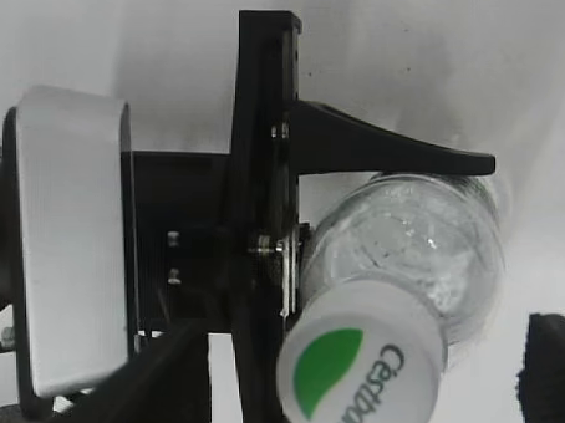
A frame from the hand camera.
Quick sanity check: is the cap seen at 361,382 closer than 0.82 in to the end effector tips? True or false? True
